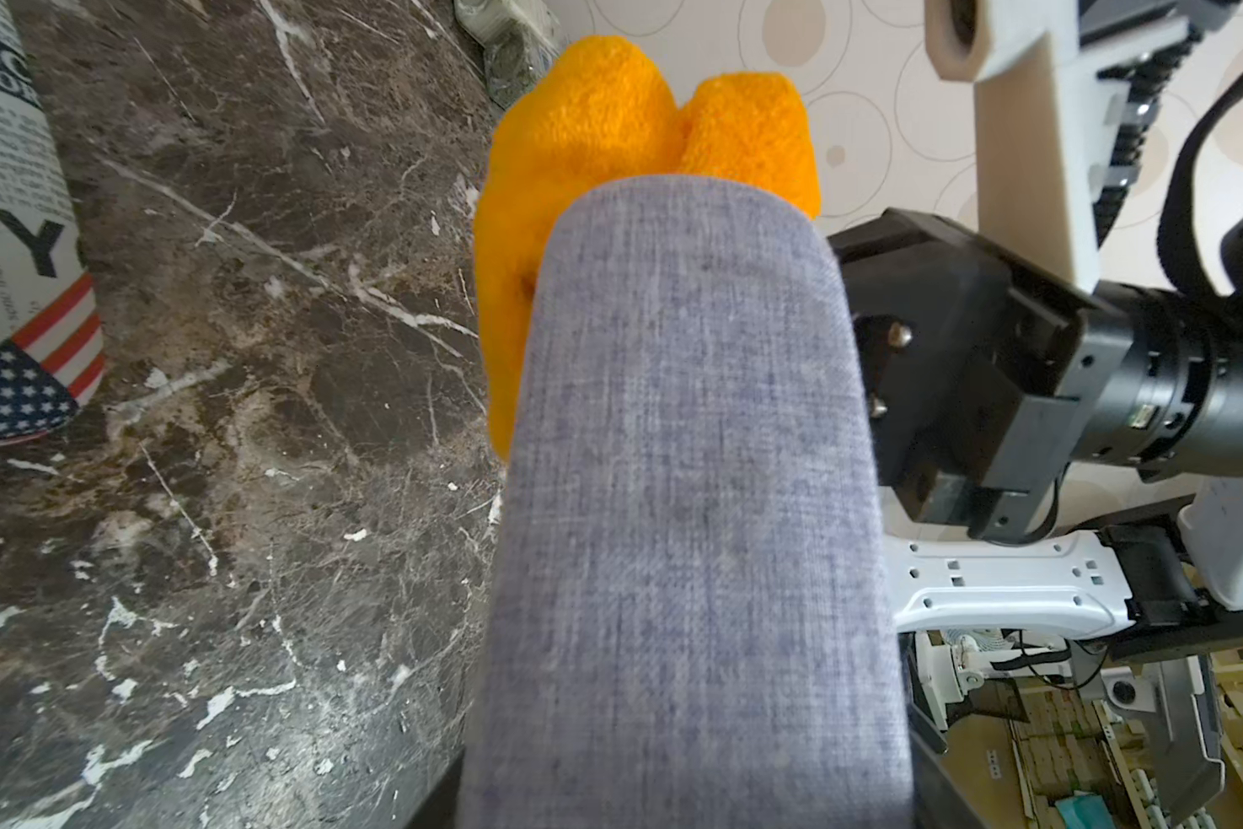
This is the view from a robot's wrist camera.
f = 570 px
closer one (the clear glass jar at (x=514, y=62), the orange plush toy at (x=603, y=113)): The orange plush toy.
